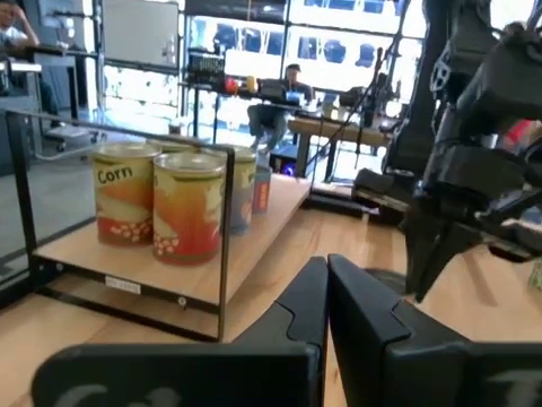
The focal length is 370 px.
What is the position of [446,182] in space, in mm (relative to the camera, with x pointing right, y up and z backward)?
(149, 18, -302)

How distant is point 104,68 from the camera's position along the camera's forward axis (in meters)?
3.868

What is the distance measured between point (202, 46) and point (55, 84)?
1.446 meters

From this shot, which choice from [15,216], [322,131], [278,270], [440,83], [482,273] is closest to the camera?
[440,83]

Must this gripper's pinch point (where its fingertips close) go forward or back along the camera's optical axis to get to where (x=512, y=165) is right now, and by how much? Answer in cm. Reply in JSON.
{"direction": "forward", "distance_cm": 17.3}

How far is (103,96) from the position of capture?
3903 millimetres

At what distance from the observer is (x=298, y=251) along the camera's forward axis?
526 mm

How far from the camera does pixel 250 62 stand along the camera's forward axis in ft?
12.115

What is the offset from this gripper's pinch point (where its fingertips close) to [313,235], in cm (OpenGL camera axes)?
(5.2, -3.1, -47.3)

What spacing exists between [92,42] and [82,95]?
1.749ft

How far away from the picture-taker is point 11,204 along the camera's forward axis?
7.922 feet

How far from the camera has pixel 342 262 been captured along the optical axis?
0.323 feet

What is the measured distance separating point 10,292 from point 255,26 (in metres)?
3.728

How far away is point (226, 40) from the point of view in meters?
3.667

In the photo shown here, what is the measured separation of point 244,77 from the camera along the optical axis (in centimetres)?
361.2

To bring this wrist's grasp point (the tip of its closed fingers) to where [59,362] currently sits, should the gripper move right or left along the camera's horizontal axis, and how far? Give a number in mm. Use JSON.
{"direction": "left", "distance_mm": 37}

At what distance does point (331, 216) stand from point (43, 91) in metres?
3.783

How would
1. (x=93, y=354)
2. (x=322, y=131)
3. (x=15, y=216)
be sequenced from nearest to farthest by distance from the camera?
(x=93, y=354), (x=322, y=131), (x=15, y=216)

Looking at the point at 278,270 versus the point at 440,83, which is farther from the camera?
the point at 278,270

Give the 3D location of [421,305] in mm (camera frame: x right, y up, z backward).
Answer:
(180, -122, -423)

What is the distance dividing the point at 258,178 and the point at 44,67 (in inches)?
149.69

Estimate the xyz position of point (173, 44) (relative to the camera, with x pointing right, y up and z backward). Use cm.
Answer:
(-96.8, 158.5, -371.2)

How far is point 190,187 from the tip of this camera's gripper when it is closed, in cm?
25.0

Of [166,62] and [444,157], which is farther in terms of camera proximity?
[166,62]

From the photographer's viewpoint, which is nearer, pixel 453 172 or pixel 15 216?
pixel 453 172

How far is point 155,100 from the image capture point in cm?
389.7

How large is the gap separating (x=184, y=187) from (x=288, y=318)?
0.286 metres
